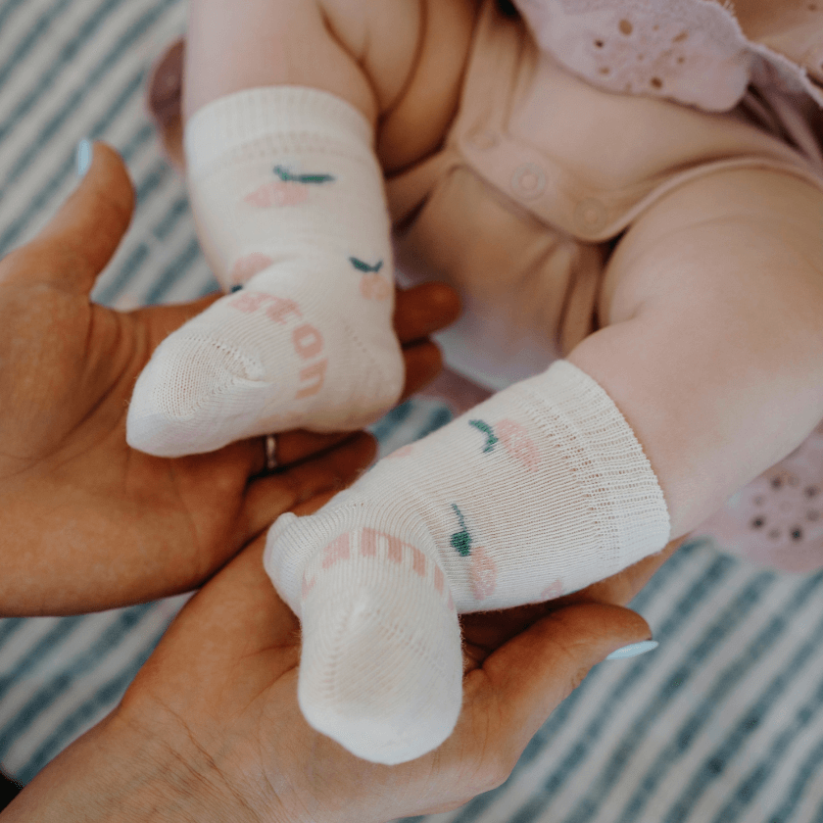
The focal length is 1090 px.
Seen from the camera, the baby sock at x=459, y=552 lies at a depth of 26.8 centimetres.
